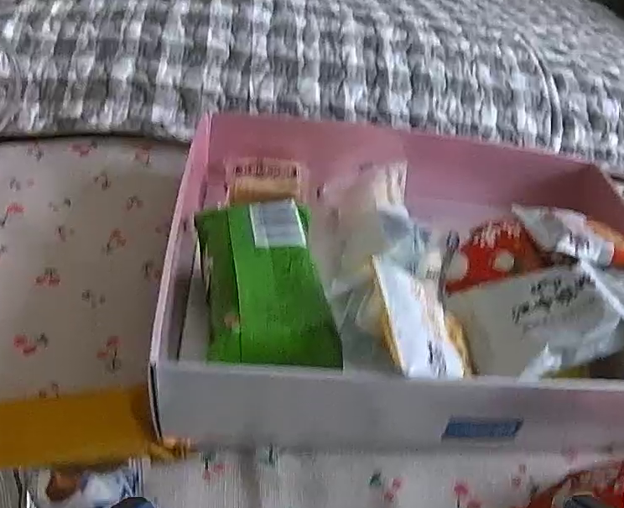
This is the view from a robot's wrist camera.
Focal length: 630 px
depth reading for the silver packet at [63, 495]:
19.0 cm.
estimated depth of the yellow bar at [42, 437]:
21.4 cm.
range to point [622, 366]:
23.8 cm.
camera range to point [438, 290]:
28.7 cm.
